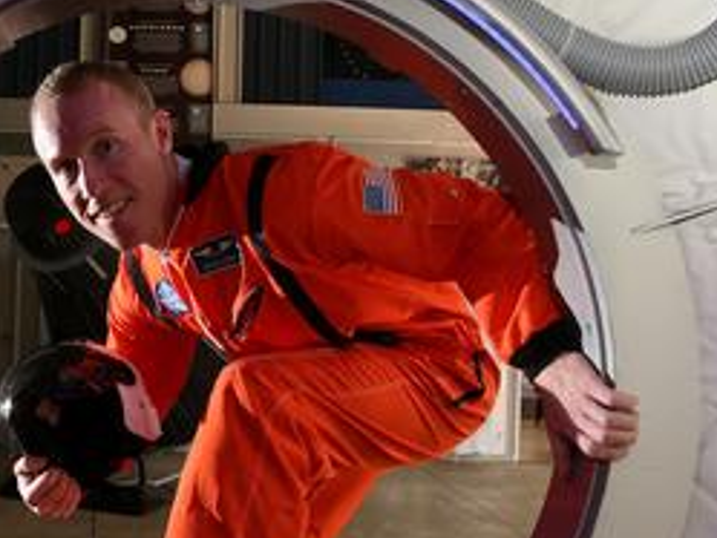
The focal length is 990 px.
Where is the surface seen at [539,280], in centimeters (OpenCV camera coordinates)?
(26, 2, 159)

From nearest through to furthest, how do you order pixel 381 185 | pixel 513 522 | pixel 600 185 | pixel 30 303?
1. pixel 600 185
2. pixel 381 185
3. pixel 513 522
4. pixel 30 303

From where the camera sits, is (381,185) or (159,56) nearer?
(381,185)

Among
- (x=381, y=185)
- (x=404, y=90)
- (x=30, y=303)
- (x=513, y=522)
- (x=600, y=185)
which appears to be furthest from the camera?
(x=404, y=90)

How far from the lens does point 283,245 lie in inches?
71.2

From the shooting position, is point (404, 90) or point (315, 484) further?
point (404, 90)

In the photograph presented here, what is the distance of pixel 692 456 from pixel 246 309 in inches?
33.6

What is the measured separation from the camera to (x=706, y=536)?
4.64 feet

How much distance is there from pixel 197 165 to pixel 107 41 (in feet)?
11.2

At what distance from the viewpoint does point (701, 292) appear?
1.46 meters

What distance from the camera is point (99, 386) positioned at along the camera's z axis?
172cm

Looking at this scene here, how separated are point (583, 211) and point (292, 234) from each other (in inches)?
20.9

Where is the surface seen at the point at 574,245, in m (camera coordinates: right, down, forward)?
(0.29, -0.03, 1.49)

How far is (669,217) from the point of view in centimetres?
146

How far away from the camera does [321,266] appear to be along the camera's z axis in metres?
1.84

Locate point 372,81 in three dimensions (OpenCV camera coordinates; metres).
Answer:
(0.07, -1.38, 7.70)

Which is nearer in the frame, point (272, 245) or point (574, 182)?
point (574, 182)

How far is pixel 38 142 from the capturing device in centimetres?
183

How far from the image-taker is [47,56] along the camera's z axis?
7026mm

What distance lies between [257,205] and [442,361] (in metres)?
0.54

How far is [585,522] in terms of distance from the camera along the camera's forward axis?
4.68ft

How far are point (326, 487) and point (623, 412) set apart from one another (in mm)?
782

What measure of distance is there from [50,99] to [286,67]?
5.88m
